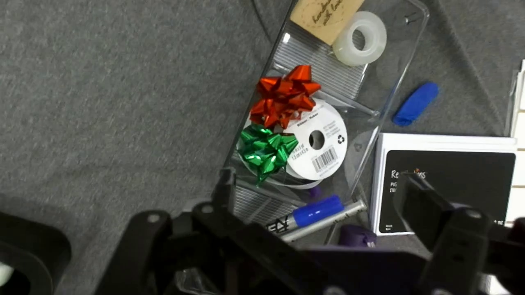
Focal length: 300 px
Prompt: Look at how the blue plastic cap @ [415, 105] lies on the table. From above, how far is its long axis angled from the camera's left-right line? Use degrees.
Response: 47

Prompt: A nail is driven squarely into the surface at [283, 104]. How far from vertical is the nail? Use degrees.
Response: 45

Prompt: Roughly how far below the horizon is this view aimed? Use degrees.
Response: 75

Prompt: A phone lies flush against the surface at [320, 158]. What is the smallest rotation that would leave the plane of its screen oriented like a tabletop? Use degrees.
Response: 17

